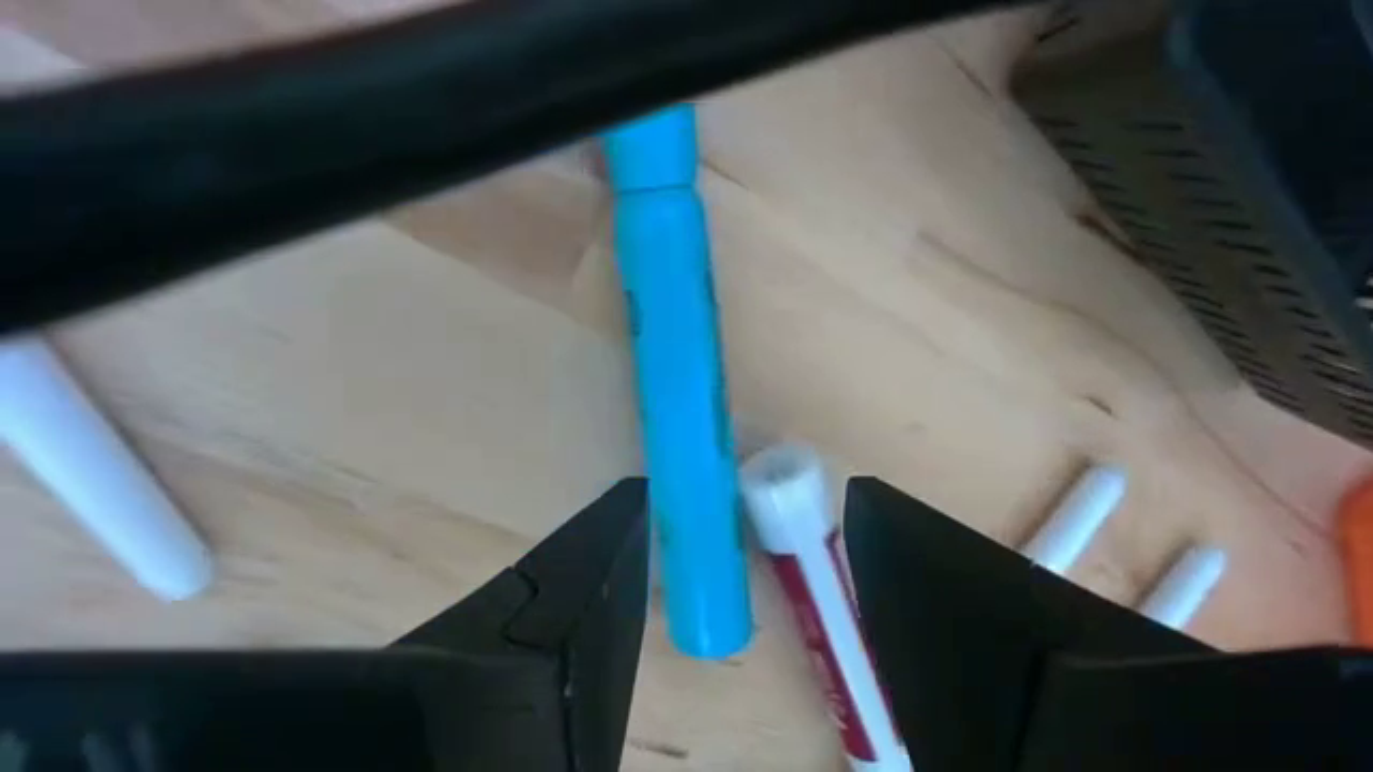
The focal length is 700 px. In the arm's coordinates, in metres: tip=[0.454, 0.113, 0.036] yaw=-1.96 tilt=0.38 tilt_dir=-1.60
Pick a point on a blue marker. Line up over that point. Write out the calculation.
Blue marker: at (651, 146)
Where the gripper would land: (699, 467)
Offset right in the picture ≈ -0.008 m
Offset up in the picture ≈ 0.057 m
Picture right, in the arm's axes = (cos(yaw), sin(yaw)) = (cos(-1.96), sin(-1.96)) = (-0.379, -0.925)
Picture up, in the arm's axes = (-sin(yaw), cos(yaw)) = (0.925, -0.379)
Move = offset right · picture right + offset up · picture up = -0.008 · (-0.379, -0.925) + 0.057 · (0.925, -0.379) = (0.056, -0.014) m
Target = tip + move = (0.454, 0.113) + (0.056, -0.014) = (0.510, 0.099) m
Distance to move = √(0.056² + (-0.014)²) = 0.058 m
Lined up before the move (within 0.02 m)? 0.058 ≥ 0.02, so no
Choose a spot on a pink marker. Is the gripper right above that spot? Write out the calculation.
Pink marker: at (784, 472)
Where the gripper would land: (699, 467)
Offset right in the picture ≈ 0.021 m
Offset up in the picture ≈ -0.006 m
Picture right, in the arm's axes = (cos(yaw), sin(yaw)) = (cos(-1.96), sin(-1.96)) = (-0.379, -0.925)
Picture up, in the arm's axes = (-sin(yaw), cos(yaw)) = (0.925, -0.379)
Move = offset right · picture right + offset up · picture up = 0.021 · (-0.379, -0.925) + (-0.006) · (0.925, -0.379) = (-0.014, -0.017) m
Target = tip + move = (0.454, 0.113) + (-0.014, -0.017) = (0.440, 0.096) m
Distance to move = √((-0.014)² + (-0.017)²) = 0.022 m
Lined up (within 0.02 m)? 0.022 ≥ 0.02, so no
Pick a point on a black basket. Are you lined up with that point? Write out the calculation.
Black basket: at (1198, 99)
Where the gripper would land: (699, 467)
Offset right in the picture ≈ 0.075 m
Offset up in the picture ≈ 0.064 m
Picture right, in the arm's axes = (cos(yaw), sin(yaw)) = (cos(-1.96), sin(-1.96)) = (-0.379, -0.925)
Picture up, in the arm's axes = (-sin(yaw), cos(yaw)) = (0.925, -0.379)
Move = offset right · picture right + offset up · picture up = 0.075 · (-0.379, -0.925) + 0.064 · (0.925, -0.379) = (0.031, -0.094) m
Target = tip + move = (0.454, 0.113) + (0.031, -0.094) = (0.485, 0.019) m
Distance to move = √(0.031² + (-0.094)²) = 0.099 m
Lined up (within 0.02 m)? 0.099 ≥ 0.02, so no
